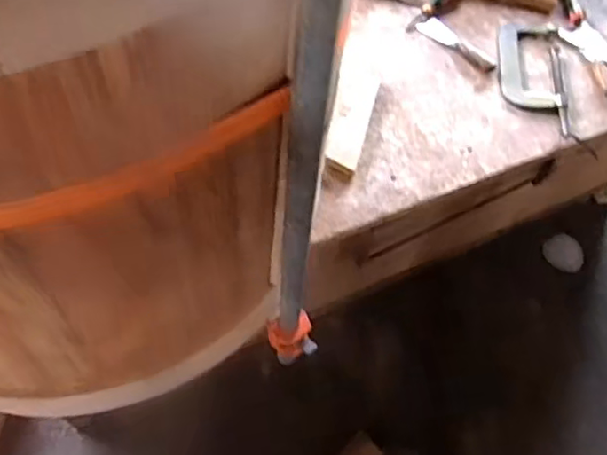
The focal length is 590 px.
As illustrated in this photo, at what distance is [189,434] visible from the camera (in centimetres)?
136.9

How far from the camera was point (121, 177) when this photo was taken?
353mm

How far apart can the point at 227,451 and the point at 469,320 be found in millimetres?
684

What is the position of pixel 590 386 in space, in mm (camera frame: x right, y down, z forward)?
(735, 401, 1606)

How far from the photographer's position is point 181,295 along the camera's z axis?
513 mm

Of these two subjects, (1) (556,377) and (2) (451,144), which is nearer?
(2) (451,144)

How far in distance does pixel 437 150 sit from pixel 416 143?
3.3 cm

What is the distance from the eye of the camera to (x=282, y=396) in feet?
4.497

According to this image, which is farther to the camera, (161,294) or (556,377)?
(556,377)

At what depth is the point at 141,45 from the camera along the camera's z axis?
0.278 m

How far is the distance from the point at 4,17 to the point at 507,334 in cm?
156.0

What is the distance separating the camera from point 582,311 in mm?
1693

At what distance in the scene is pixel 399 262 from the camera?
146.6 cm

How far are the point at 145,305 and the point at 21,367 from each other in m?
0.132

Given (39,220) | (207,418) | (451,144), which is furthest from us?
(207,418)

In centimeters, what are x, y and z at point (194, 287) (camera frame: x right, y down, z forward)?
(-9.7, 5.1, 51.9)

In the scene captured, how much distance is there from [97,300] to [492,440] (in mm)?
1260

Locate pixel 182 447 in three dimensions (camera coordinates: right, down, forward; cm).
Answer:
(-27.7, 48.8, 136.2)

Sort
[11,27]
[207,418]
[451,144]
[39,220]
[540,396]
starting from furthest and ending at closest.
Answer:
1. [540,396]
2. [207,418]
3. [451,144]
4. [39,220]
5. [11,27]

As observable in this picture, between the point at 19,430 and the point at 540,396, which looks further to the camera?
the point at 540,396

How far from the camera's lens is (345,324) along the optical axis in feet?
4.745

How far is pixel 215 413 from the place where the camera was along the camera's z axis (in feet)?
4.474

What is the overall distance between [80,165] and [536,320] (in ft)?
5.038
